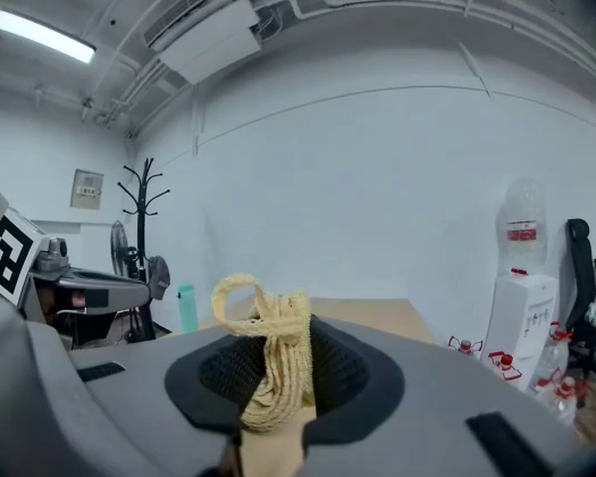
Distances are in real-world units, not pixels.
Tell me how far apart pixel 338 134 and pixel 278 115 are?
1.827 feet

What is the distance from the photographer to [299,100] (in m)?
1.158

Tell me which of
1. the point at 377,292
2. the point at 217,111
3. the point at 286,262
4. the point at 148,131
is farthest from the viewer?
the point at 148,131

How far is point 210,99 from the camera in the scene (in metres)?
1.531

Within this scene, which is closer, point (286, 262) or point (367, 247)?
point (367, 247)

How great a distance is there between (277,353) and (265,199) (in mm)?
1260

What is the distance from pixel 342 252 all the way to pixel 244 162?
1066 millimetres

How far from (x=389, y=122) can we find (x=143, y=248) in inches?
74.87

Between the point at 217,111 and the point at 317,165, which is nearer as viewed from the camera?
the point at 317,165

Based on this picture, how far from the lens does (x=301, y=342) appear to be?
9.7 cm

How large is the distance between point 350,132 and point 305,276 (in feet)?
3.409

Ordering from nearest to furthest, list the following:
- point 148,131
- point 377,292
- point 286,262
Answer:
point 377,292, point 286,262, point 148,131

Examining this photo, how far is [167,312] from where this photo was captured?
5.672 feet

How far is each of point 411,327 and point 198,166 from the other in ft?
6.929

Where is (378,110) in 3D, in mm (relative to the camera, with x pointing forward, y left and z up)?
(965, -572, 871)

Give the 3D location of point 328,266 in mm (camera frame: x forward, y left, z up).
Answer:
(1117, -201, -182)

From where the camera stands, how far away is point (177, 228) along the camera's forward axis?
164.3cm

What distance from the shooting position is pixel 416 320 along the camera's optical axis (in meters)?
0.678

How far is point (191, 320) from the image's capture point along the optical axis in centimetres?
58.6

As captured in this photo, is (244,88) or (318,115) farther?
(244,88)

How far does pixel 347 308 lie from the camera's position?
93.8 cm

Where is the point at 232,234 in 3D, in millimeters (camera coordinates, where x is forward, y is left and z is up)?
(1382, 552, 31)

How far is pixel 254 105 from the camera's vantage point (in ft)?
4.294
